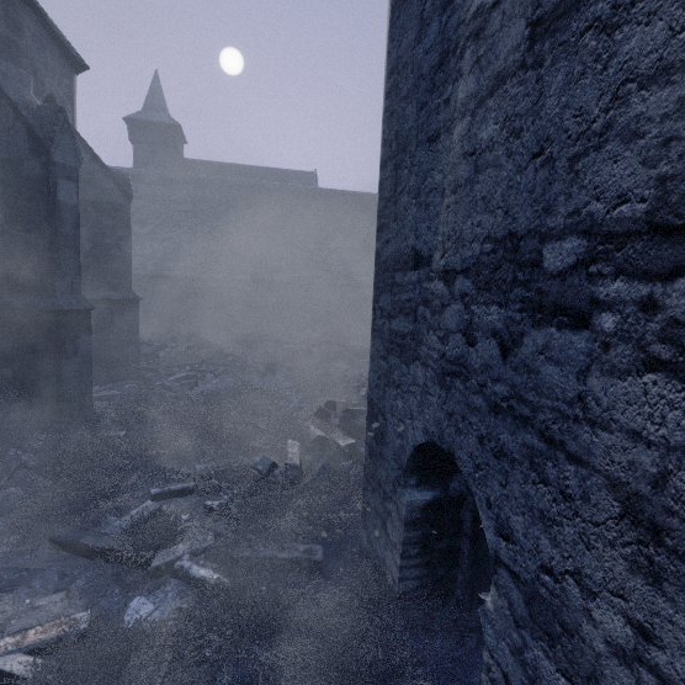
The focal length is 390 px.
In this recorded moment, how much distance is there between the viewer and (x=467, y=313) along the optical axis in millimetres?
2247

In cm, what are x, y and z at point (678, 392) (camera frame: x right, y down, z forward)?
(98, 14, 113)

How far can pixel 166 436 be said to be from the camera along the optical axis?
658cm

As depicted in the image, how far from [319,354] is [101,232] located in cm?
742

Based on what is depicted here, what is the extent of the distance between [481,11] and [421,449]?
2776mm

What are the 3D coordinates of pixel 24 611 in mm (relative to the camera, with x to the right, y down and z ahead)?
(-2756, 2324, 3530)

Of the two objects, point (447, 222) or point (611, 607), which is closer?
point (611, 607)

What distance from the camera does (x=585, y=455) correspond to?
4.76 feet

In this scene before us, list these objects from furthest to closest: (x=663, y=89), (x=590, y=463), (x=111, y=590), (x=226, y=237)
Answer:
(x=226, y=237) → (x=111, y=590) → (x=590, y=463) → (x=663, y=89)

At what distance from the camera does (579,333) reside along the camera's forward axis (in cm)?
148

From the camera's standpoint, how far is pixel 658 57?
118 centimetres

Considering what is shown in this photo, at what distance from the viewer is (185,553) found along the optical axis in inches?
161

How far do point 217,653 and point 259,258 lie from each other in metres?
19.5

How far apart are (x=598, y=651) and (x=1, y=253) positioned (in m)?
8.86

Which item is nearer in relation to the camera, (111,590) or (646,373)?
(646,373)

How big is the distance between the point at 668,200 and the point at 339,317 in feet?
66.1

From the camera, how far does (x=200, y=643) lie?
3211mm

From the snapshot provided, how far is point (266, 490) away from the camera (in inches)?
199

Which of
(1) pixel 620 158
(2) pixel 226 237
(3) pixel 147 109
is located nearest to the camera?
(1) pixel 620 158

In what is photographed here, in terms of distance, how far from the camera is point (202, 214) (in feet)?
72.8

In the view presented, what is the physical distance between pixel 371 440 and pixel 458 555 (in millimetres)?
1245

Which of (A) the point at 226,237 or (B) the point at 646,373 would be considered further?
(A) the point at 226,237

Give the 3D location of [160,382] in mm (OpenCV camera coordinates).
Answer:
(-4666, 1012, 10254)
